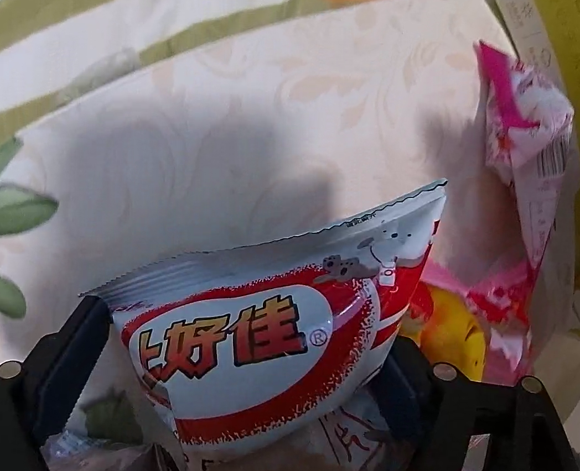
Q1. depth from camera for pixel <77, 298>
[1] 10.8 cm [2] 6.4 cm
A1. 1

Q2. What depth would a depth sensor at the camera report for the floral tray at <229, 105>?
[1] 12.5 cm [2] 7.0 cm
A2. 1

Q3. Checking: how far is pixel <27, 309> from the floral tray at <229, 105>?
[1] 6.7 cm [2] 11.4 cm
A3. 2

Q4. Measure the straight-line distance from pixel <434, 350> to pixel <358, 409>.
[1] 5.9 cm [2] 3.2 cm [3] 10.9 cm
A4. 2

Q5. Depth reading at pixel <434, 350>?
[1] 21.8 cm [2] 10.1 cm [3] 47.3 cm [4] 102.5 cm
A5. 2

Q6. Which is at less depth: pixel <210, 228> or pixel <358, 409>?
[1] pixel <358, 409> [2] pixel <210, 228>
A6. 1

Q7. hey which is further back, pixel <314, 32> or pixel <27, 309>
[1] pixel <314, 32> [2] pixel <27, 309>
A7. 1

